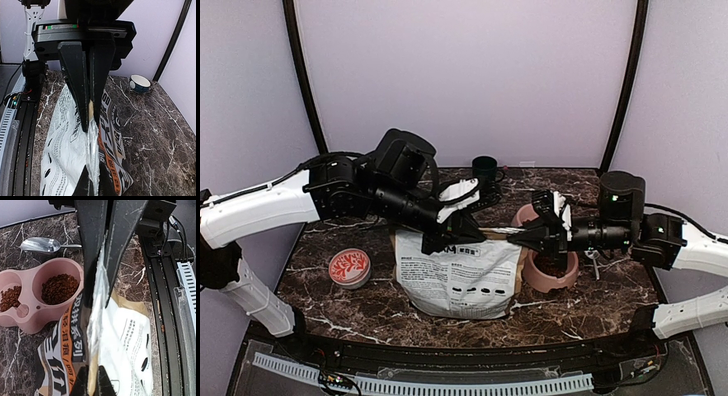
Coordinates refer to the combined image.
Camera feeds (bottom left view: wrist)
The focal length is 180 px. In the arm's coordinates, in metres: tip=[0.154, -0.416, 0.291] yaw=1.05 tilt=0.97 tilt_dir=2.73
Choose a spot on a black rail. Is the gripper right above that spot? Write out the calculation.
Black rail: at (169, 310)
Where the gripper would land: (113, 373)
Offset right in the image ≈ 0.138 m
Offset up in the image ≈ 0.129 m
Image right, in the arm's axes = (cos(yaw), sin(yaw)) = (cos(1.05), sin(1.05)) = (0.498, 0.867)
Image up, in the arm's axes = (-sin(yaw), cos(yaw)) = (-0.867, 0.498)
Move = offset right * image right + offset up * image up = 0.138 * (0.498, 0.867) + 0.129 * (-0.867, 0.498) = (-0.043, 0.184) m
Target = tip + move = (0.154, -0.416) + (-0.043, 0.184) = (0.111, -0.232) m
Distance to move = sqrt((-0.043)^2 + 0.184^2) = 0.189 m
Lined up (within 0.02 m)? 0.189 >= 0.02, so no
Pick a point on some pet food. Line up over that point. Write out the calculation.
Pet food: at (58, 288)
Where the gripper would land: (113, 373)
Offset right in the image ≈ -0.120 m
Offset up in the image ≈ 0.199 m
Image right, in the arm's axes = (cos(yaw), sin(yaw)) = (cos(1.05), sin(1.05)) = (0.498, 0.867)
Image up, in the arm's axes = (-sin(yaw), cos(yaw)) = (-0.867, 0.498)
Move = offset right * image right + offset up * image up = -0.120 * (0.498, 0.867) + 0.199 * (-0.867, 0.498) = (-0.232, -0.005) m
Target = tip + move = (0.154, -0.416) + (-0.232, -0.005) = (-0.078, -0.421) m
Distance to move = sqrt((-0.232)^2 + (-0.005)^2) = 0.232 m
Lined up before the move (within 0.02 m)? 0.232 >= 0.02, so no
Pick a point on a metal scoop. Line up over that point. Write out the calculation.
Metal scoop: at (42, 245)
Where the gripper would land: (113, 373)
Offset right in the image ≈ -0.174 m
Offset up in the image ≈ 0.328 m
Image right, in the arm's axes = (cos(yaw), sin(yaw)) = (cos(1.05), sin(1.05)) = (0.498, 0.867)
Image up, in the arm's axes = (-sin(yaw), cos(yaw)) = (-0.867, 0.498)
Move = offset right * image right + offset up * image up = -0.174 * (0.498, 0.867) + 0.328 * (-0.867, 0.498) = (-0.371, 0.012) m
Target = tip + move = (0.154, -0.416) + (-0.371, 0.012) = (-0.217, -0.404) m
Distance to move = sqrt((-0.371)^2 + 0.012^2) = 0.371 m
Lined up before the move (within 0.02 m)? 0.371 >= 0.02, so no
